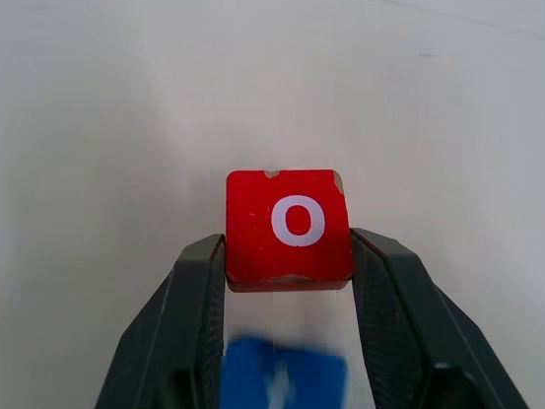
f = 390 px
Operator: Depth check: is the surface at 260,391 in front of the surface at 152,113 from the camera's point of view? Yes or no?
Robot: yes
Operator: The surface at 352,380 and the surface at 174,317: which one is nearer to the camera?
Robot: the surface at 174,317
Operator: Could you work out the distance between the surface at 174,317 and the surface at 248,400?
Robot: 1.6 inches
